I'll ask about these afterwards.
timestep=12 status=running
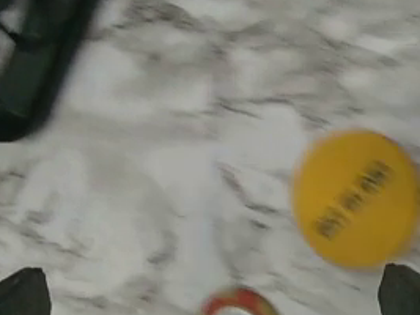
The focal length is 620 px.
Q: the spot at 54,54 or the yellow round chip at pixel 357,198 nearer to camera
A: The yellow round chip at pixel 357,198
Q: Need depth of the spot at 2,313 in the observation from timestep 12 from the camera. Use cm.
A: 12.0 cm
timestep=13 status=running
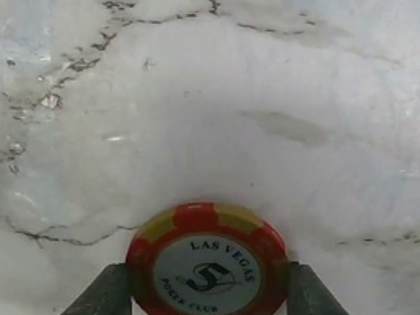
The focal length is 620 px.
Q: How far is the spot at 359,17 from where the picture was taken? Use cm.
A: 12.7 cm
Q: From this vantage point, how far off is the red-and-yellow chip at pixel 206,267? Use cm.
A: 14.4 cm
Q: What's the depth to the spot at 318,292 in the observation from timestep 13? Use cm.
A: 12.0 cm
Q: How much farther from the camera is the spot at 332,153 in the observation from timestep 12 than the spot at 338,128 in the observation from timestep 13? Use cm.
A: 7.8 cm
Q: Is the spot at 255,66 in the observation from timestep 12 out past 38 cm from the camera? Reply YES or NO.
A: NO
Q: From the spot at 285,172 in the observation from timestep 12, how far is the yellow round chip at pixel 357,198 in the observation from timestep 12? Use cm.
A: 3.1 cm
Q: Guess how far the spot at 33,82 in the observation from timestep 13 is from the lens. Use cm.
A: 13.9 cm
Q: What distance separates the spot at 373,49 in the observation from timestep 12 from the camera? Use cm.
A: 20.6 cm
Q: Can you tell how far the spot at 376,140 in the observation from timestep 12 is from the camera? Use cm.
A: 20.4 cm
